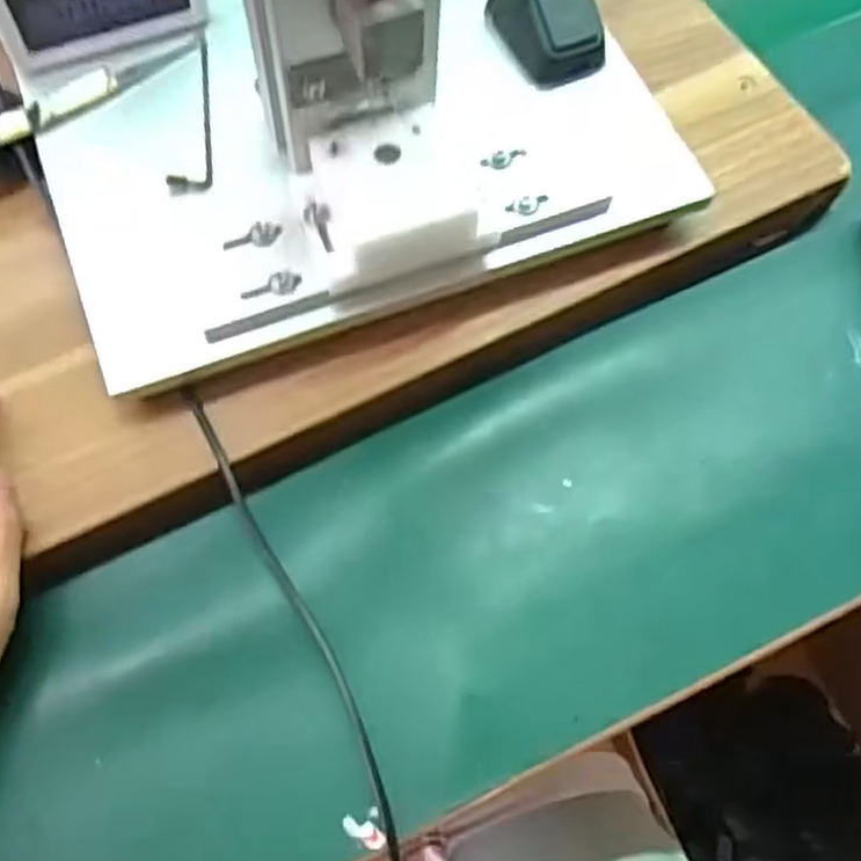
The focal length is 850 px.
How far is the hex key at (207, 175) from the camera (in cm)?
43.8
